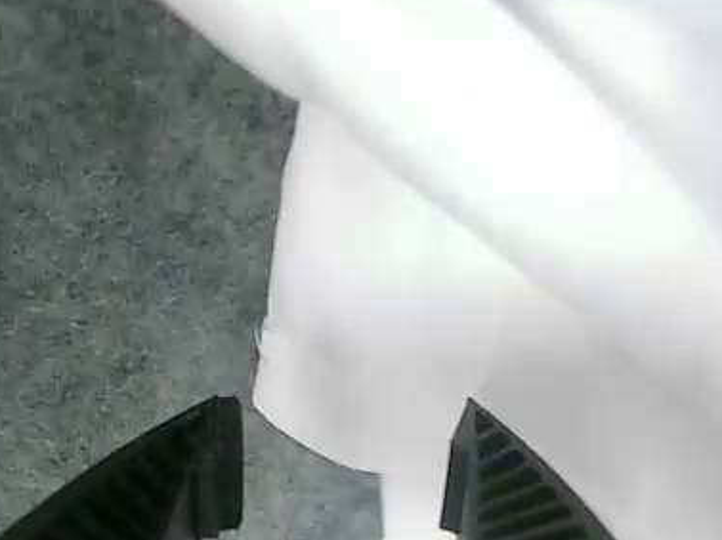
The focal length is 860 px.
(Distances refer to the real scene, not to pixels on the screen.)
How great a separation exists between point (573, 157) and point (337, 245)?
0.043m

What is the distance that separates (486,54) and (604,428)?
0.243ft

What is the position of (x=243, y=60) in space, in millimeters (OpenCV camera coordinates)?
(-19, -34, 140)

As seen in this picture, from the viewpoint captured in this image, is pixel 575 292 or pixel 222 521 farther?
pixel 575 292

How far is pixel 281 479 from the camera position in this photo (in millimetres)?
174

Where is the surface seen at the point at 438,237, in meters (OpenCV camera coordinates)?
(0.014, -0.006, 0.155)

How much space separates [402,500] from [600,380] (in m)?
0.047

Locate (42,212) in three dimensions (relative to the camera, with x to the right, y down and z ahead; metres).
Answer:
(-0.056, -0.010, 0.148)

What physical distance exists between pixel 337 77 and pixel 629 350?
0.070 meters

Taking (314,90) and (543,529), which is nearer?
(543,529)

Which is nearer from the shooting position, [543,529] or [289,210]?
[543,529]

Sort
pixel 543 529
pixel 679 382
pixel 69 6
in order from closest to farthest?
pixel 543 529
pixel 69 6
pixel 679 382

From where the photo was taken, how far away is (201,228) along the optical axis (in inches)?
5.97

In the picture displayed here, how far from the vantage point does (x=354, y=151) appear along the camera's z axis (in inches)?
5.83

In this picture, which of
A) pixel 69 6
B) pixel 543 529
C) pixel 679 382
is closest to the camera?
pixel 543 529

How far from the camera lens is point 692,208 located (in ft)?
0.505

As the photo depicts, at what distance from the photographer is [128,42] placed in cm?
13.8

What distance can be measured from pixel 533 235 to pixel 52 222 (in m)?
0.085

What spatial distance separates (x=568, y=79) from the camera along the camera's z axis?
0.145 metres

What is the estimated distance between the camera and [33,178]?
0.478 feet

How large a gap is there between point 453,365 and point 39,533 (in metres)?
0.089

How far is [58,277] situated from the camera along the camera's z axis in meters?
0.153

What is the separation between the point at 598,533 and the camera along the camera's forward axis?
0.334ft
